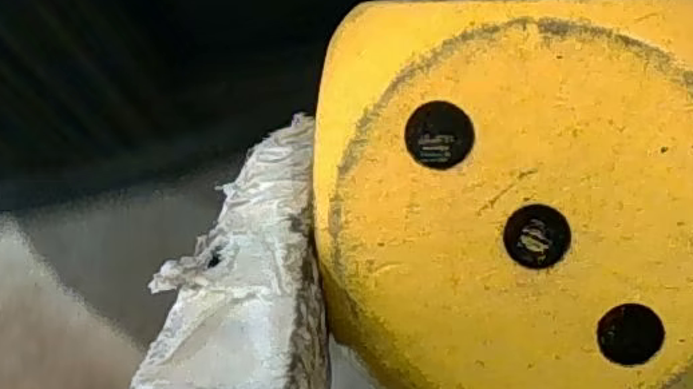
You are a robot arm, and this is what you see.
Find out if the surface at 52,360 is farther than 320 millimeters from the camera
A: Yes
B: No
A
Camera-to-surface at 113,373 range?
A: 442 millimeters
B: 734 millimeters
B
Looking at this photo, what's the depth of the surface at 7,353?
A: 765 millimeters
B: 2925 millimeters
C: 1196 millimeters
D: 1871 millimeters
A
